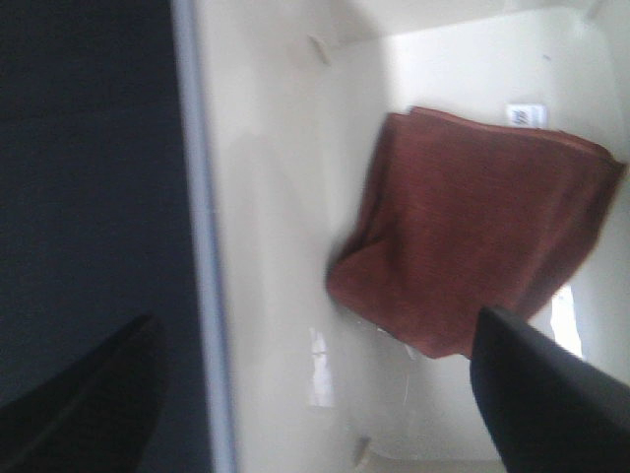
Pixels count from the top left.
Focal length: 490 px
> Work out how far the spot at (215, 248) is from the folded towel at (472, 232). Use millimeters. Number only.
239
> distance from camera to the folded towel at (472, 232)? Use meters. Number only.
0.376
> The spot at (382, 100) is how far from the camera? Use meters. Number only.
0.415
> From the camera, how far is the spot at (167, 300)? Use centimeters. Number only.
41.2
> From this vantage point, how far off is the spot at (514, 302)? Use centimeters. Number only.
36.1
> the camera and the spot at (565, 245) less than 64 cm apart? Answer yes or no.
yes
